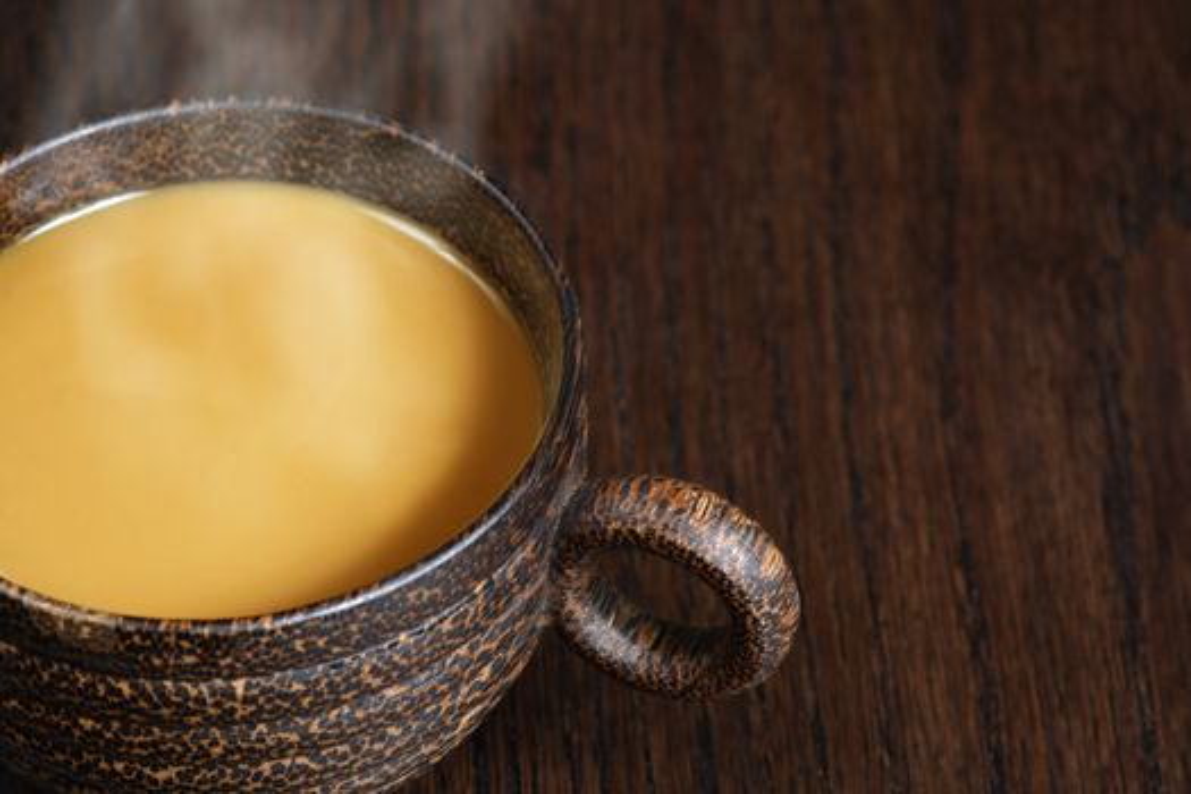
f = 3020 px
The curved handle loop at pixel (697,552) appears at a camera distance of 41.9 cm.
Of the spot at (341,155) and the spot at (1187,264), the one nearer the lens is the spot at (341,155).
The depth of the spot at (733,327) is 52.8 cm.
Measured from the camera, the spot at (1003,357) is 52.8 cm away.
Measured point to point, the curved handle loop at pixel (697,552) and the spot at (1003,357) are 12.7 cm apart.
